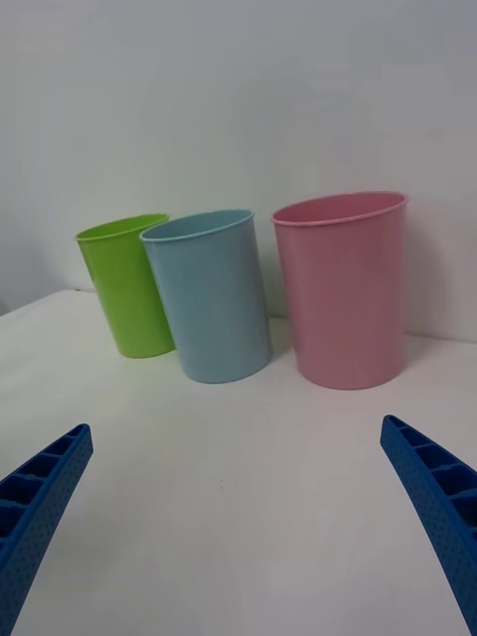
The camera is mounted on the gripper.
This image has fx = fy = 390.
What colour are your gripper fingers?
My gripper fingers are blue.

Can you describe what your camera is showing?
Three bins in green, light blue and pink stand in a row on a white surface against a pale wall, with my blue gripper fingers at the lower edges.

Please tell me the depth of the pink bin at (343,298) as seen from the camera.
18.0 inches

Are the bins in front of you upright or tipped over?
Upright

